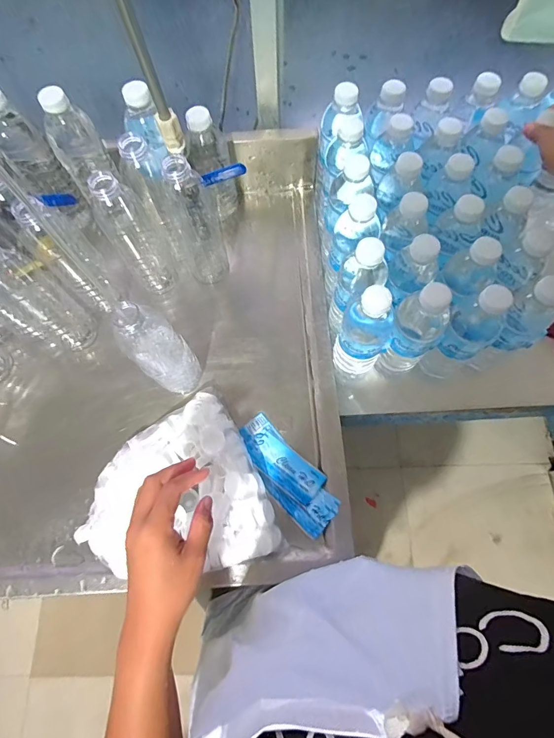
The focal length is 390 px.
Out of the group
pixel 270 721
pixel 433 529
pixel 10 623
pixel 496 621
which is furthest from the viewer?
pixel 10 623

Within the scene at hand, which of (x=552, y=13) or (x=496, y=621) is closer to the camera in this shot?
(x=496, y=621)

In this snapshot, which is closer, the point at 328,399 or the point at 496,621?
the point at 496,621

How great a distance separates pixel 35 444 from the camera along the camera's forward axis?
1.921ft

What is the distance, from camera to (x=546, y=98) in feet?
1.886

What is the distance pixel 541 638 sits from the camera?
0.733 ft

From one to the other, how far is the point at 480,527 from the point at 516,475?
8.78 inches

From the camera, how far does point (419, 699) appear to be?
8.13 inches

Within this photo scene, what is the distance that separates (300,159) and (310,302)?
0.230 m

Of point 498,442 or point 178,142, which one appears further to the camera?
point 498,442

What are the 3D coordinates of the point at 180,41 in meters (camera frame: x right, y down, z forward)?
(-0.133, -0.451, 0.534)

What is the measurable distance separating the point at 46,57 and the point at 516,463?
5.251 feet

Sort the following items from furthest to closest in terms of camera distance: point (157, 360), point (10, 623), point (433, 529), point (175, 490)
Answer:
point (10, 623), point (433, 529), point (157, 360), point (175, 490)

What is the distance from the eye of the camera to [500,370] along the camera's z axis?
1.946ft

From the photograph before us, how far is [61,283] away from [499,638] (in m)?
0.595

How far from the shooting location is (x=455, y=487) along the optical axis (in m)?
1.333

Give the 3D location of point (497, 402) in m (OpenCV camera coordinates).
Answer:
(0.338, 0.052, 0.594)

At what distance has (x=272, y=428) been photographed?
21.00 inches

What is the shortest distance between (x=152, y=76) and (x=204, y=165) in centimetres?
13.9

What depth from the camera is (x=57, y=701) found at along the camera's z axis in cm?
141.2

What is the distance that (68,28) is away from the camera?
1.774ft

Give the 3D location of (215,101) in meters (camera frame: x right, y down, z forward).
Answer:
(-0.096, -0.414, 0.601)

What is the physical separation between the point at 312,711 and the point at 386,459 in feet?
4.016
